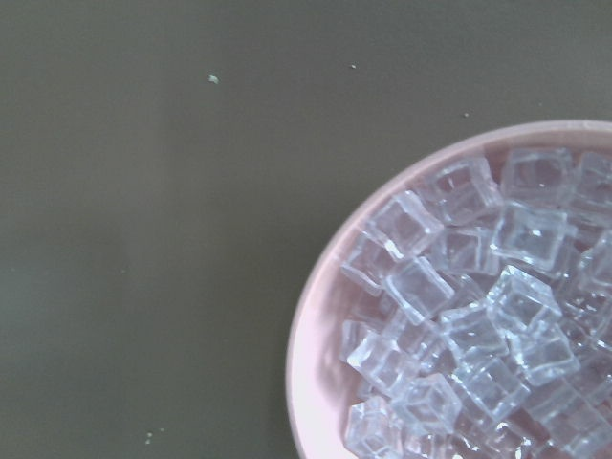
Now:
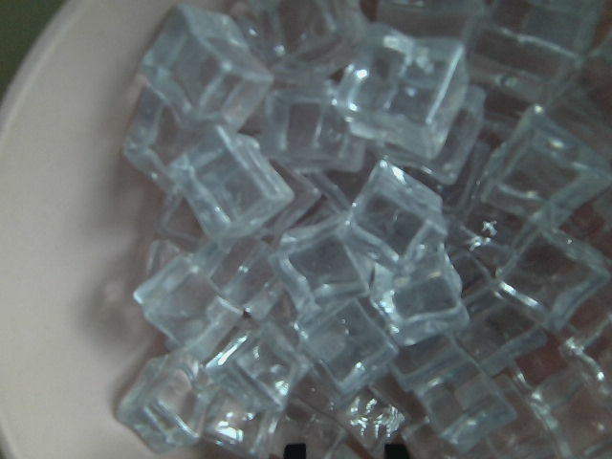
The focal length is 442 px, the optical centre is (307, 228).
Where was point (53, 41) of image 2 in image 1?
[344, 231]
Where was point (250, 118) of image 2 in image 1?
[426, 248]
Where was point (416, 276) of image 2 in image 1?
[542, 341]
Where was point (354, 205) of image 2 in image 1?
[490, 293]
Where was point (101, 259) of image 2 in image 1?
[322, 337]
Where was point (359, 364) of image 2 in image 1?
[500, 402]
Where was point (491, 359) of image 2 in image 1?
[594, 393]
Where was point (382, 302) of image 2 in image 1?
[517, 358]
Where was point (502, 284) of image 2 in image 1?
[598, 341]
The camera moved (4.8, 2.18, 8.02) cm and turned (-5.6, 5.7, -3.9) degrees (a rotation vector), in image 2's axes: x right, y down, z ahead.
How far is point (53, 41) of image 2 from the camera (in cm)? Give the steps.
In image 1: (344, 231)
Lens distortion: small
With the camera's turn undone = (344, 231) rotated by (5.6, -5.7, 3.9) degrees = (301, 189)
Shift in x = 301 - 53 = 248 px
Pixels from centre = 301 - 307 = -6 px
Depth = (focal length * move right - pixels from centre * move ahead) / shift = (442 * 4.8 - (-6) * 8.02) / 248 = (2121.6 - (-48.12)) / 248 = 2169.72 / 248 = 8.7 cm
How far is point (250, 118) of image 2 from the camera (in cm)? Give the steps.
In image 1: (426, 248)
Lens distortion: small
With the camera's turn undone = (426, 248) rotated by (5.6, -5.7, 3.9) degrees = (380, 211)
Shift in x = 380 - 250 = 130 px
Pixels from centre = 380 - 307 = 73 px
Depth = (focal length * move right - pixels from centre * move ahead) / shift = (442 * 4.8 - 73 * 8.02) / 130 = (2121.6 - 585.46) / 130 = 1536.14 / 130 = 11.8 cm
